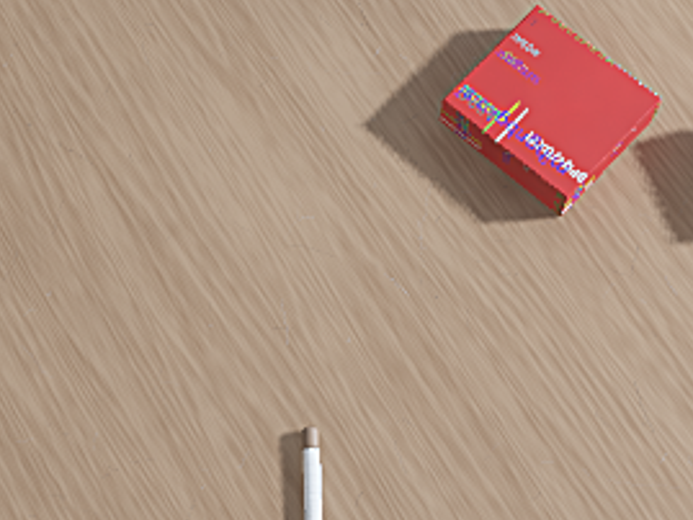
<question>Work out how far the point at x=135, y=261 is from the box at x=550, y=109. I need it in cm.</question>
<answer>23.5 cm.</answer>
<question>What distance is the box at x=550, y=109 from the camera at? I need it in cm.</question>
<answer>84.6 cm.</answer>
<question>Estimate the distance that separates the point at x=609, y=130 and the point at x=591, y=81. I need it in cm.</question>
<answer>3.0 cm.</answer>
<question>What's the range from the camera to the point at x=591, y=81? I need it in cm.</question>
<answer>85.2 cm.</answer>
